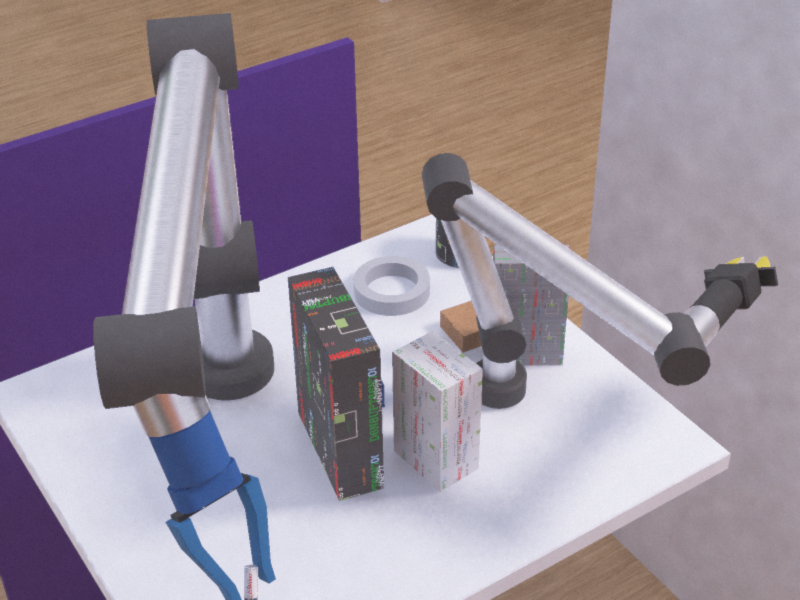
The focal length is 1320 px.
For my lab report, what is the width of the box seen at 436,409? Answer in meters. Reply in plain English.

The box seen at 436,409: about 0.11 m.

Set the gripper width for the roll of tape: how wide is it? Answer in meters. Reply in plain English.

The roll of tape: about 0.11 m.

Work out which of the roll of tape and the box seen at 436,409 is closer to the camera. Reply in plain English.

Going with the box.

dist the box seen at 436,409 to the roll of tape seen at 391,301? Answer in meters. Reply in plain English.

Looks like 0.35 m.

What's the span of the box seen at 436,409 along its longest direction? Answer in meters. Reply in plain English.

0.19 m or so.

